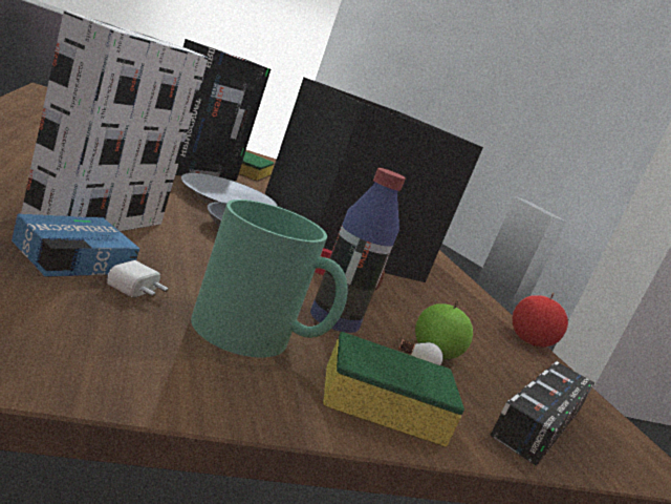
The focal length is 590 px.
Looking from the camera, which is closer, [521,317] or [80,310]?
[80,310]

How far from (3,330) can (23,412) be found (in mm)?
92

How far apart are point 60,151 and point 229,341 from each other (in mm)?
260

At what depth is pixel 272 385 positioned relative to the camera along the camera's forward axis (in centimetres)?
46.9

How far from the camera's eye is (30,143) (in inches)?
33.81

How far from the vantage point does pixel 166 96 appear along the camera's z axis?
634mm

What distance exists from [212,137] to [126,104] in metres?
0.420

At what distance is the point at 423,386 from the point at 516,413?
9.5 cm

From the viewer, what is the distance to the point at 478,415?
1.800ft

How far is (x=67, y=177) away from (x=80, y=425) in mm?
299

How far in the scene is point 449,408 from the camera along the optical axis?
1.518 ft

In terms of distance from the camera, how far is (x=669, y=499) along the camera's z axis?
1.727 feet

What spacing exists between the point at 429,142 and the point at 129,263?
0.452 meters

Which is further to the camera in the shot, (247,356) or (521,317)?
(521,317)

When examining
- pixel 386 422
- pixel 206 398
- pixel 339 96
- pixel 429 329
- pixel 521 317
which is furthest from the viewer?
pixel 339 96

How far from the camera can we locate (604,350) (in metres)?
2.397

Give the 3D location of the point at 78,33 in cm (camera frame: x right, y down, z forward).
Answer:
(-23.8, -20.3, 54.3)

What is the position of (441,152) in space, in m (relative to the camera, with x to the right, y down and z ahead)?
(0.150, -0.140, 0.827)

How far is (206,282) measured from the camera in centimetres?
50.4

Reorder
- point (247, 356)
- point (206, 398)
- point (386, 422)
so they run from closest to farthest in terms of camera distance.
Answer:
point (206, 398), point (386, 422), point (247, 356)

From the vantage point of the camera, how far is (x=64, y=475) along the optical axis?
1.166 metres

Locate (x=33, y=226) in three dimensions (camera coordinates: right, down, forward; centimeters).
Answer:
(-27.0, -2.3, 52.2)

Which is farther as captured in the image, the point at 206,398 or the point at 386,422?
the point at 386,422
